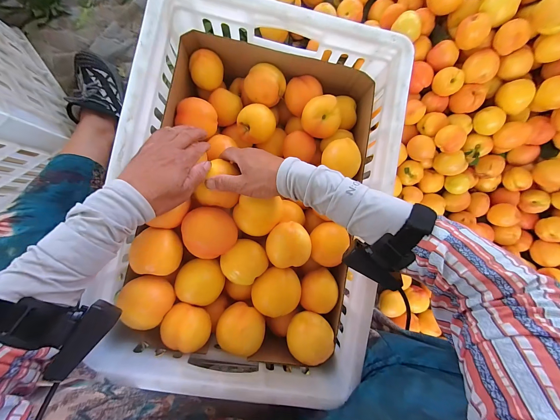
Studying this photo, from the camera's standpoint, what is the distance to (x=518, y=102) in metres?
0.511

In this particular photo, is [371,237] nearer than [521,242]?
Yes

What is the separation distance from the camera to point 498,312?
0.186 metres

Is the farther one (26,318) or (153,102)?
(153,102)

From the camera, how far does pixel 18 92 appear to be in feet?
1.315

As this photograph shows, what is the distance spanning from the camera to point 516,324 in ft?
0.572

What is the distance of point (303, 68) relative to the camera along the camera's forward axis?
1.354 feet

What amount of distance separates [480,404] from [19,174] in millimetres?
741

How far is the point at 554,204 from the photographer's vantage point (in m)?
0.593

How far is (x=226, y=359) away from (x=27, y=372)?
0.715 ft

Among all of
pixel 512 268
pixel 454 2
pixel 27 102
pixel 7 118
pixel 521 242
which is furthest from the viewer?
pixel 521 242

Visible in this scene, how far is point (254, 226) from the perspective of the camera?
1.140 ft

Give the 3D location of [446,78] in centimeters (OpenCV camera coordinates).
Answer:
(35.6, -28.1, 51.7)

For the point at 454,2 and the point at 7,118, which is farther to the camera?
the point at 454,2

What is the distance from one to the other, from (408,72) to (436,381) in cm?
36.4

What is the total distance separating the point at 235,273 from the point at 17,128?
416mm

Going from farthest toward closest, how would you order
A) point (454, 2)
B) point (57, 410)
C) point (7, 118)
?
1. point (454, 2)
2. point (7, 118)
3. point (57, 410)

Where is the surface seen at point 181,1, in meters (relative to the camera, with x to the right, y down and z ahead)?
(-0.133, -0.281, 0.325)

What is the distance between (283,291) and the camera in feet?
1.134

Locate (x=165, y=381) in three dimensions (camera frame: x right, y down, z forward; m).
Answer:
(-0.137, 0.205, 0.287)

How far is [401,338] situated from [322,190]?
218mm

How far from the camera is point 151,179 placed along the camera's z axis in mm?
266

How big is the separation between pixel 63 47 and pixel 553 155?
117.4cm
